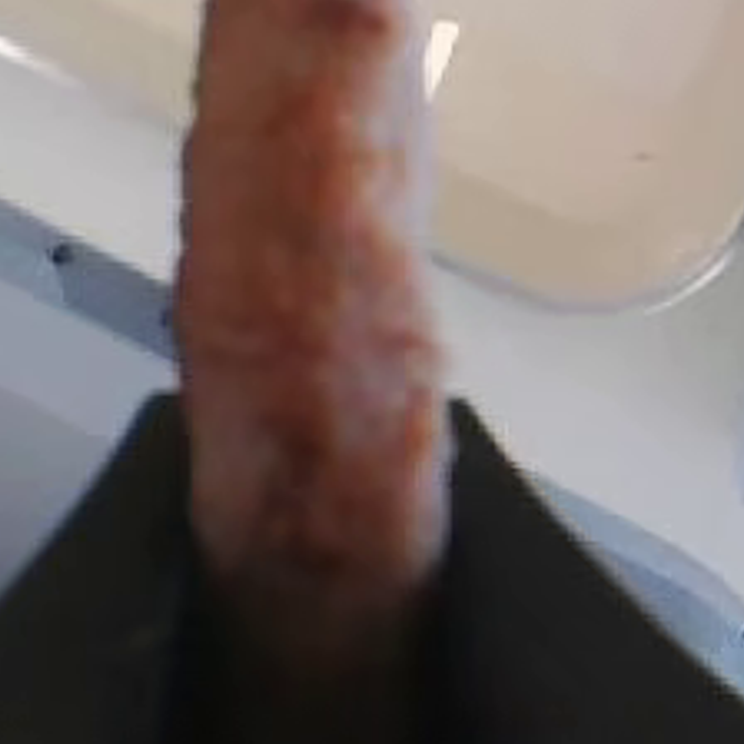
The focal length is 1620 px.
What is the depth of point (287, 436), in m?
0.090
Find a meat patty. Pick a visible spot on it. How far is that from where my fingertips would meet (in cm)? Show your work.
Where the fingertips would meet: pixel (302, 503), depth ≈ 12.2 cm
Meat patty: pixel (307, 254), depth ≈ 9.1 cm
Ahead = object depth − fingertip depth = 9.1 − 12.2 = -3.1 cm
Right of the fingertips ≈ 0.0 cm
Down from the fingertips ≈ -2.0 cm
Distance = √(ahead² + right² + down²) = √((-3.1)² + 0.0² + (-2.0)²) = 3.7 cm
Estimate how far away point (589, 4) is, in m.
0.287
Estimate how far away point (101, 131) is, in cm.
31.2
